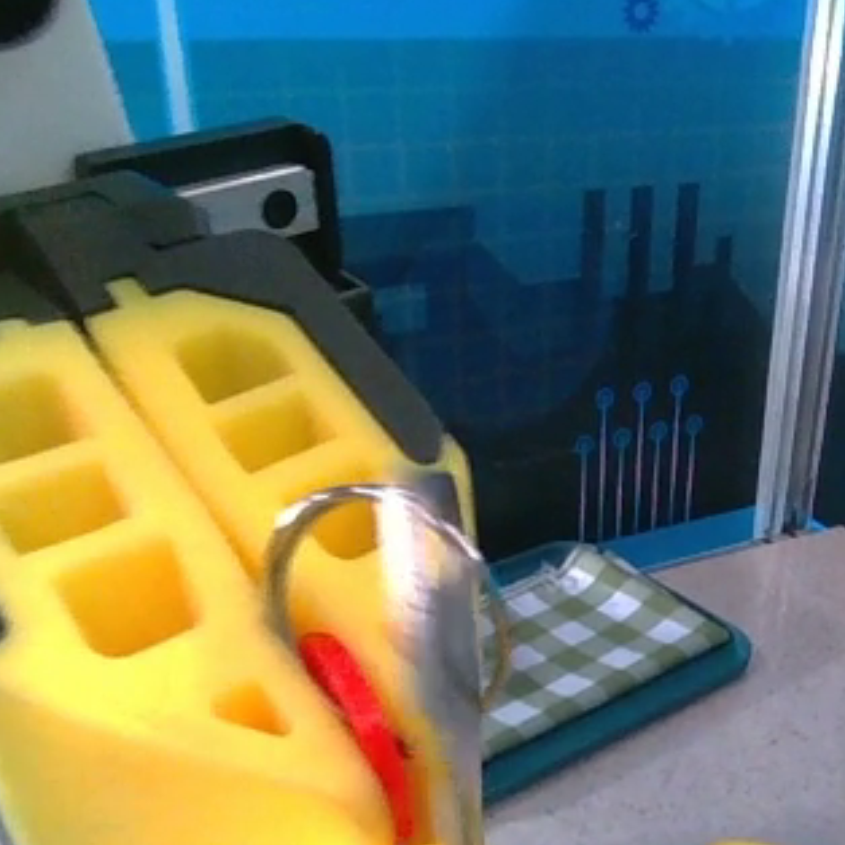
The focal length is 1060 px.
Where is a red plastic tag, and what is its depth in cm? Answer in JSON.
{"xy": [326, 660], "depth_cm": 9.1}
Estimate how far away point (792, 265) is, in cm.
90.5
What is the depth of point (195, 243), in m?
0.120
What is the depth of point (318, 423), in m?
0.110
